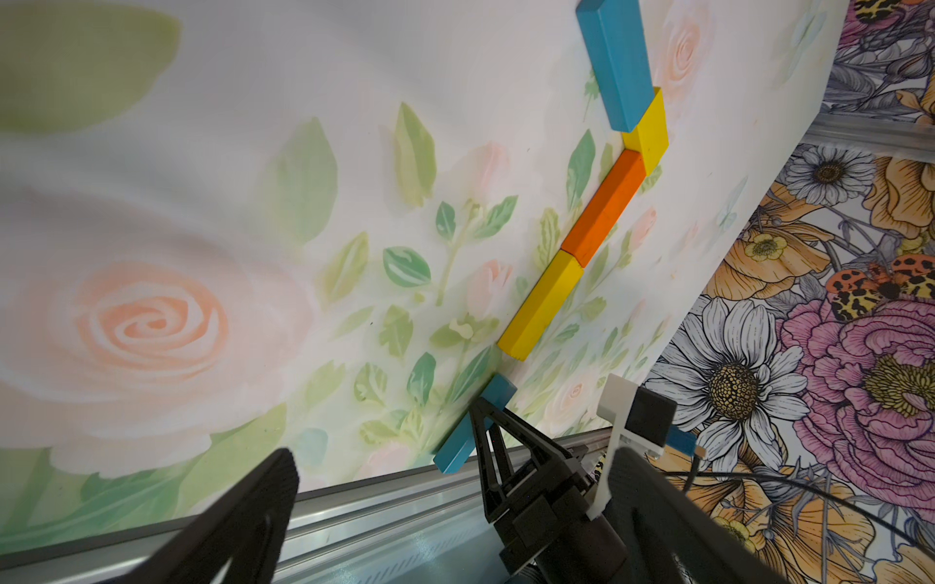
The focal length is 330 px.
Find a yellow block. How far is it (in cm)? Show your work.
Pixel: (550, 293)
Edges: (508, 354), (574, 257)
Size in pixels = sqrt((574 - 508)**2 + (354 - 257)**2) = 117 px
True size ~ 8.6 cm
Depth = focal length * true size / size in pixels = 330 * 8.6 / 117 = 24.3 cm
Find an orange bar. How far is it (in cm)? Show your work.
Pixel: (625, 179)
Edges: (573, 256), (641, 154)
Size in pixels = sqrt((641 - 573)**2 + (256 - 154)**2) = 123 px
True size ~ 8.9 cm
Depth = focal length * true size / size in pixels = 330 * 8.9 / 123 = 23.9 cm
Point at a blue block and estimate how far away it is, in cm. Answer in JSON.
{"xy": [621, 29], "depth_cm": 17.8}
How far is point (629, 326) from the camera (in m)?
0.439
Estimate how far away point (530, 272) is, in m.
0.242
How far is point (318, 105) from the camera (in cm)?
11.8
